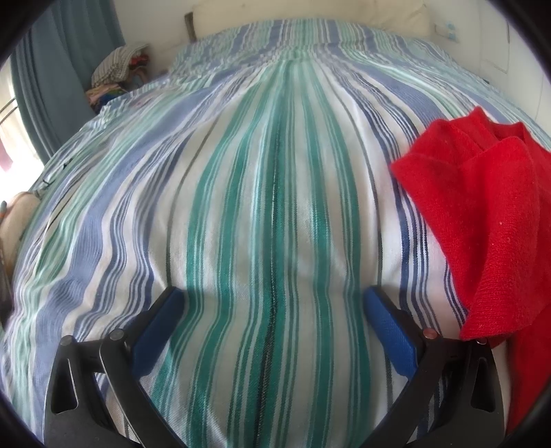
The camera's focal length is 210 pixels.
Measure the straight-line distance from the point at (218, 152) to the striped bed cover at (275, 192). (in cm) 6.1 cm
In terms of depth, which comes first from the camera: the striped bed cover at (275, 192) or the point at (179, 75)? The striped bed cover at (275, 192)
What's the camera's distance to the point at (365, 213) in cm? 9.2 cm
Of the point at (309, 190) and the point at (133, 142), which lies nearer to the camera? The point at (309, 190)
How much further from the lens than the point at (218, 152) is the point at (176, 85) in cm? 36.5 cm
